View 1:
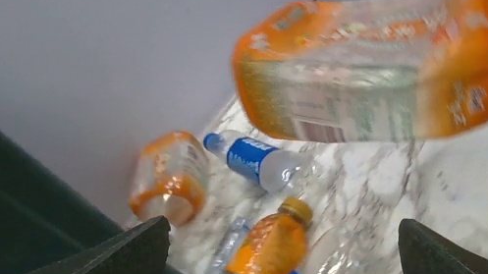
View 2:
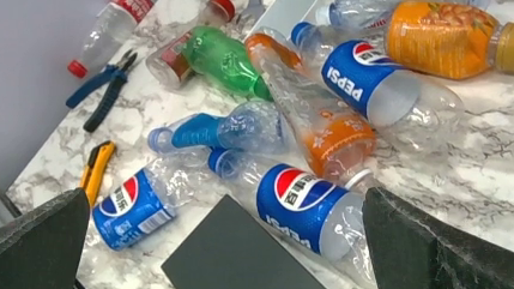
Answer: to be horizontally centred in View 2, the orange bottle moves left.
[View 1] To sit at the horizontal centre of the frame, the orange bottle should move right.
